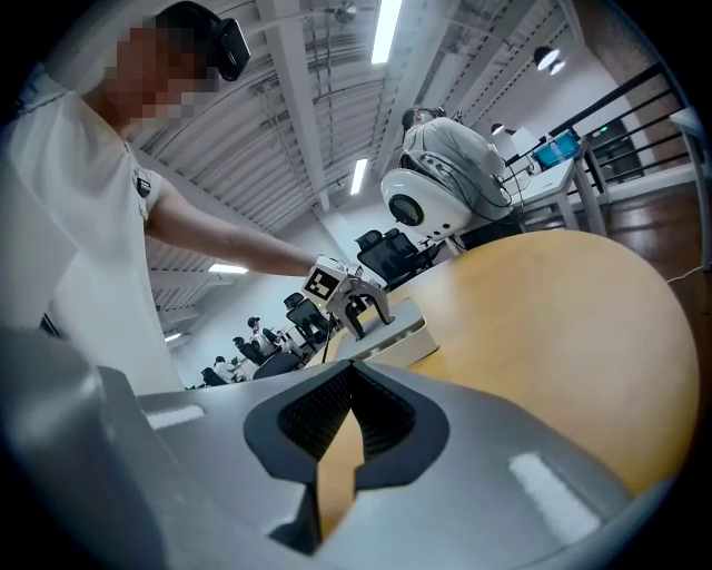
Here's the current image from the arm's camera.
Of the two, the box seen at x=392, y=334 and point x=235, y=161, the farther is point x=235, y=161.
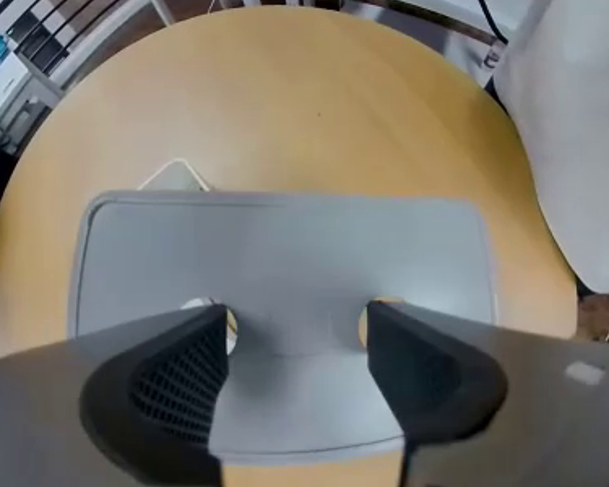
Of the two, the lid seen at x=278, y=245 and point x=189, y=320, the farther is the lid seen at x=278, y=245.
